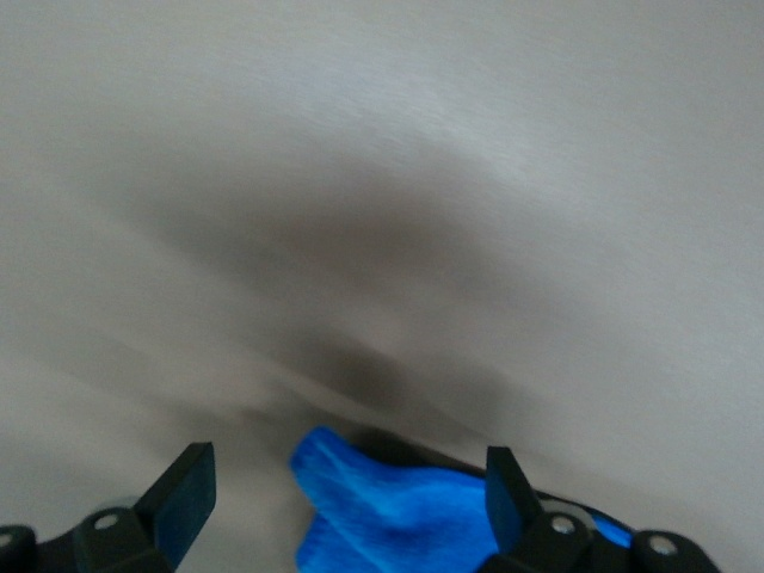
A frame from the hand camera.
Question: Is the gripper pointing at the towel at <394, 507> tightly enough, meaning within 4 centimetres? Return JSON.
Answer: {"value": true}

